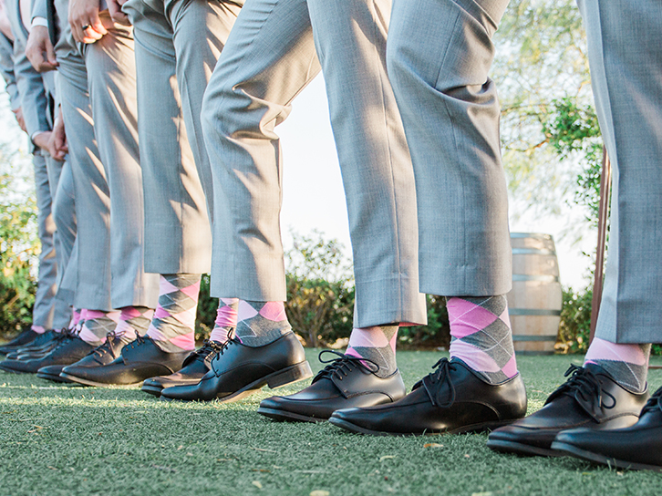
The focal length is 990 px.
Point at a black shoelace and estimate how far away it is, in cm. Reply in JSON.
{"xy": [584, 387], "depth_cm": 131.4}
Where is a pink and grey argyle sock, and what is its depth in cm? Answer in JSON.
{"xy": [482, 335], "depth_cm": 143.3}
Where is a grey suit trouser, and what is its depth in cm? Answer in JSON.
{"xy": [105, 170], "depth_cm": 251.6}
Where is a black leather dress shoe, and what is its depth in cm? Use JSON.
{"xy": [442, 406], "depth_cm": 141.0}
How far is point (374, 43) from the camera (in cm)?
162.6
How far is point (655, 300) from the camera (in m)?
1.288
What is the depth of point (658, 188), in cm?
130.5
